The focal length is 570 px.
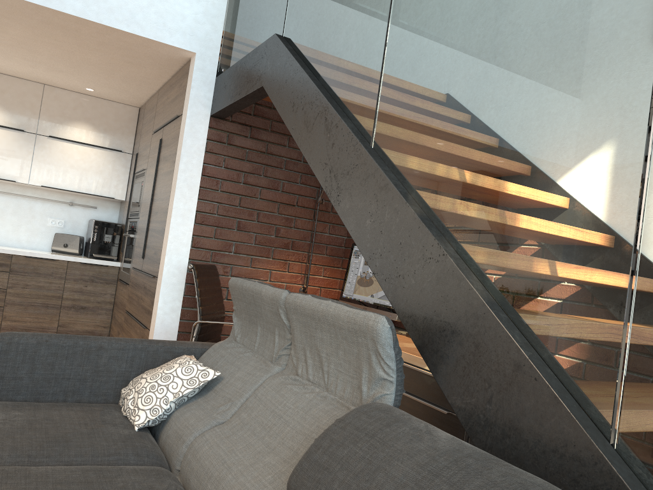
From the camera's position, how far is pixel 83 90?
5.29 m

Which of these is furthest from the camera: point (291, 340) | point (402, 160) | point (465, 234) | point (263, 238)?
point (263, 238)

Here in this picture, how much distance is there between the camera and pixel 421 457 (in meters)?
1.16

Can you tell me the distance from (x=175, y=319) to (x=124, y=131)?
102 inches

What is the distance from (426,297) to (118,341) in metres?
1.47

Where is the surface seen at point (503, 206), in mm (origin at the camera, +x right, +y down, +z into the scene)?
(453, -99, 1449)

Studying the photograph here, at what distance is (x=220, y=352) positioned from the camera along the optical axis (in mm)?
2469

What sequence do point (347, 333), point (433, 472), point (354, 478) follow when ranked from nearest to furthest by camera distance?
point (433, 472), point (354, 478), point (347, 333)

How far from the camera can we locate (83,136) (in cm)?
543

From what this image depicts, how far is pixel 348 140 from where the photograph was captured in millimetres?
2124

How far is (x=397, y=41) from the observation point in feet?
6.57

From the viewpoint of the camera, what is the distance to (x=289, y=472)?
1.52m

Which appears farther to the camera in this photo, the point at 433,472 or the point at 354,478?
the point at 354,478

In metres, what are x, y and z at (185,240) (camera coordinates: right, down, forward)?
(-0.96, -0.03, 3.85)

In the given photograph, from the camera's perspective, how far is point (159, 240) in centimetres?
401

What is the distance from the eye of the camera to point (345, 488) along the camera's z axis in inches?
47.2

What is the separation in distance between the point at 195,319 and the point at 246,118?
1.46m

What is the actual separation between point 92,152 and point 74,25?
200 centimetres

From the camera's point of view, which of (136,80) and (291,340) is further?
(136,80)

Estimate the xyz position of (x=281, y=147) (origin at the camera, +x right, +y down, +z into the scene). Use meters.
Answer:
(-0.33, -0.72, 4.16)

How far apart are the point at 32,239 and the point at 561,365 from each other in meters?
5.49

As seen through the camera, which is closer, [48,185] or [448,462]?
[448,462]

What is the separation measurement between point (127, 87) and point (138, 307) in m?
1.98
